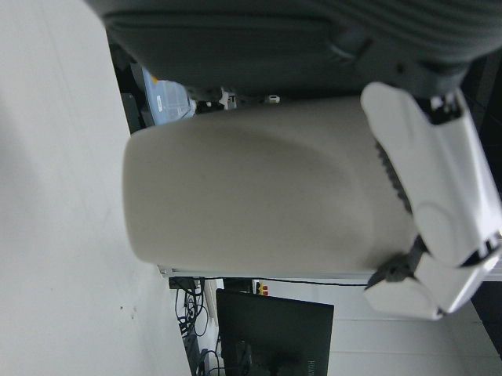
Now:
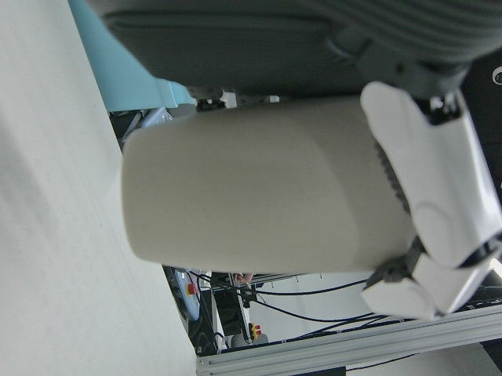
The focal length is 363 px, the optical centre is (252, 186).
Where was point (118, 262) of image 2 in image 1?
[36, 32]
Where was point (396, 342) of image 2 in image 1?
hidden
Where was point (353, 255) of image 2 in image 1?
moved
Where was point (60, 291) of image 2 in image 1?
out of view
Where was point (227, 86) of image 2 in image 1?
on the gripper
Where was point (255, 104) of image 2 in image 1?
moved
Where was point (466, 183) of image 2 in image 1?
moved
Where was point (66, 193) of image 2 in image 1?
out of view
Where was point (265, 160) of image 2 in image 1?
moved
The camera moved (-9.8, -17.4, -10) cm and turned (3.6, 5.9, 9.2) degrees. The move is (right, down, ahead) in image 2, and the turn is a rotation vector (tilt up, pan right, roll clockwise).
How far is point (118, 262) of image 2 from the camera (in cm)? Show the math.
Match in image 1: (36, 32)
Lens distortion: small
Corrected for the turn = (36, 32) rotated by (-3.6, -5.9, -9.2) degrees = (-34, 89)
Parallax in y = 89 - 262 = -173 px
Pixels from centre = 89 - 186 = -97 px
Depth = (focal length · move down - pixels from centre · move ahead) / parallax = (363 · (-17.4) - (-97) · (-10)) / (-173) = (-6316.2 - 970) / (-173) = -7286.2 / (-173) = 42.1 cm
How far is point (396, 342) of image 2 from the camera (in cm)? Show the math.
Match in image 1: hidden, so can't triangulate
Depth ≈ 67.4 cm
